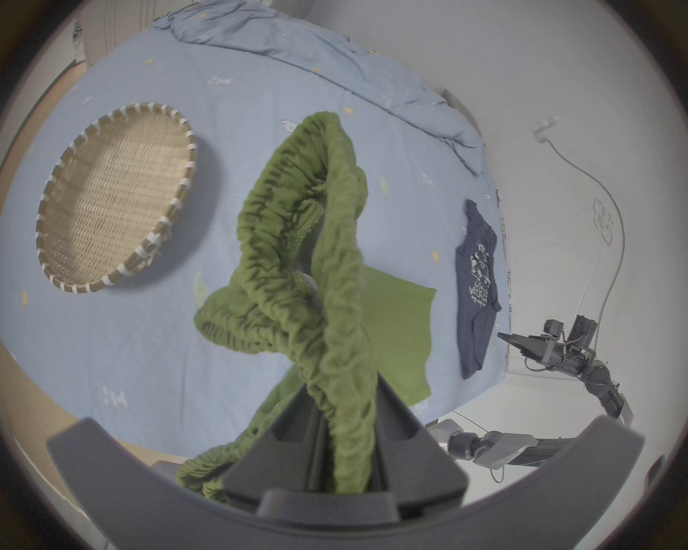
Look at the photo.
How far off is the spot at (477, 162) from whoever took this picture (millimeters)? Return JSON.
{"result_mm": 671}
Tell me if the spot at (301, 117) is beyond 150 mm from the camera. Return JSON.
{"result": true}
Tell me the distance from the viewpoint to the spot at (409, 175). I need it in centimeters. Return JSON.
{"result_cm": 45.4}
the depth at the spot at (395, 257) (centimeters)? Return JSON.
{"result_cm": 38.9}
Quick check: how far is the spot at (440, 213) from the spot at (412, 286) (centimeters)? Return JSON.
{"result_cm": 28.2}
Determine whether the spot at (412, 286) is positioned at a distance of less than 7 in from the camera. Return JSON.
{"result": false}
